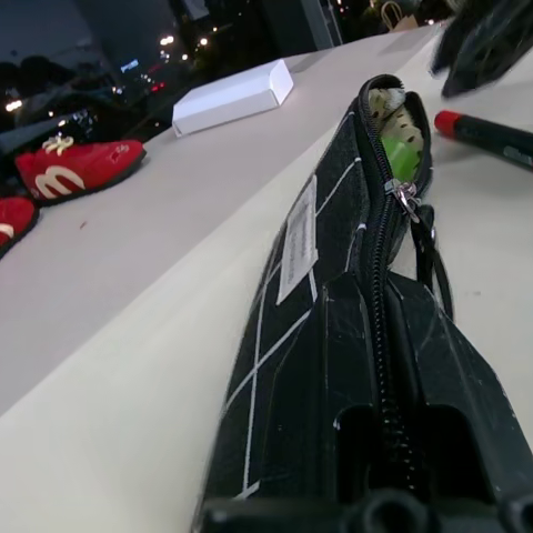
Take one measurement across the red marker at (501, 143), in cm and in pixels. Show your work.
Physical size ≈ 1.7 cm
Endpoints: (498, 155), (506, 127)
Apparent size = √((506 - 498)² + (155 - 127)²) = 29 px
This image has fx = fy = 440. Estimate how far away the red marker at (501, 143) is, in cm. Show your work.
Depth = focal length × physical size / apparent size = 440 × 1.7 / 29 = 25.8 cm
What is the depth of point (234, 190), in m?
0.396
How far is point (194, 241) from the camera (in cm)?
34.3
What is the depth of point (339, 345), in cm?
6.8
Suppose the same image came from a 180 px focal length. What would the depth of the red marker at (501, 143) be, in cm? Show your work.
Depth = focal length × physical size / apparent size = 180 × 1.7 / 29 = 10.6 cm
